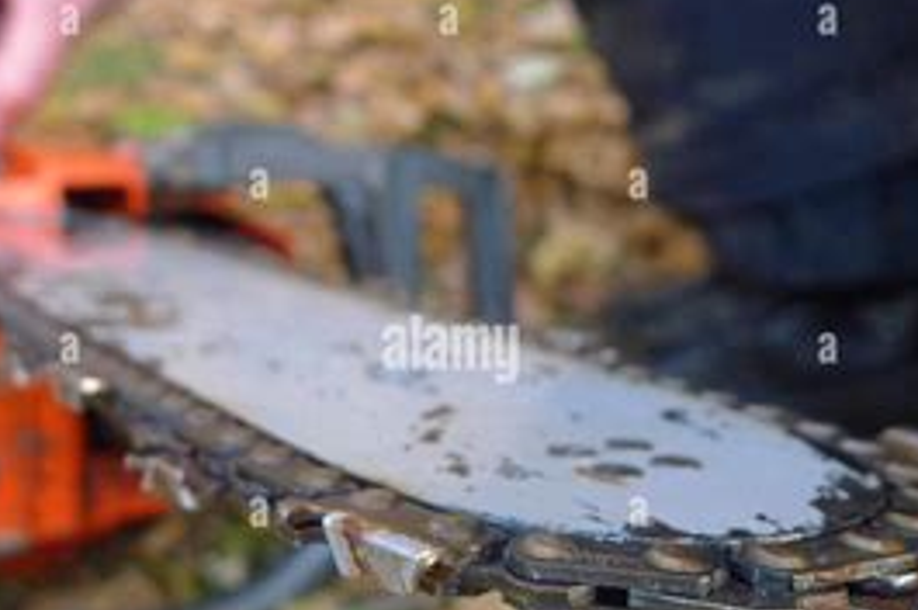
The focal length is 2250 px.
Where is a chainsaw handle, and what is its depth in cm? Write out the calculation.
Pixel: (358, 199)
Edge pixels: (147, 143), (510, 247)
Size in pixels = √((510 - 147)² + (247 - 143)²) = 378 px
Physical size ≈ 14.4 cm
Distance from the camera = focal length × physical size / size in pixels = 2250 × 14.4 / 378 = 85.7 cm
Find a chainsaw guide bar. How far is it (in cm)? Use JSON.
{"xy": [459, 448], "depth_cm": 53.4}
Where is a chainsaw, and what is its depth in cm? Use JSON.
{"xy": [310, 407], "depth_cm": 56.9}
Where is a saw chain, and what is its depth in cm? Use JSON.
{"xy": [479, 552], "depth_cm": 48.3}
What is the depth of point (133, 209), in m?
0.79
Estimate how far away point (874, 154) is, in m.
0.89
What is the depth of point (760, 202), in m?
0.92
